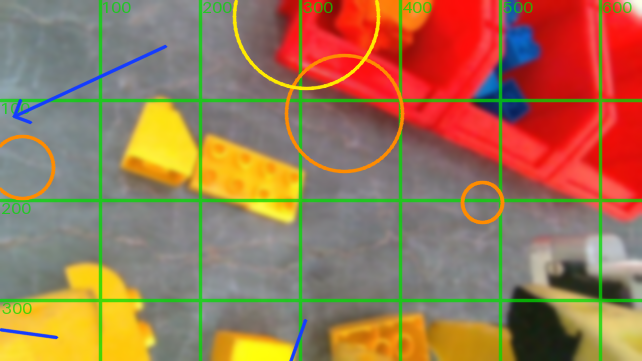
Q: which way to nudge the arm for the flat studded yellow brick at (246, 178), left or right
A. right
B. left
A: B
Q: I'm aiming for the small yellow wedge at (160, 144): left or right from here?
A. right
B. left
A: B
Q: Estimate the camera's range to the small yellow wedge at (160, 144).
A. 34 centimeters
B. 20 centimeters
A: B
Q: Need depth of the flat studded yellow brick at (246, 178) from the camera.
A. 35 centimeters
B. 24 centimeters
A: B
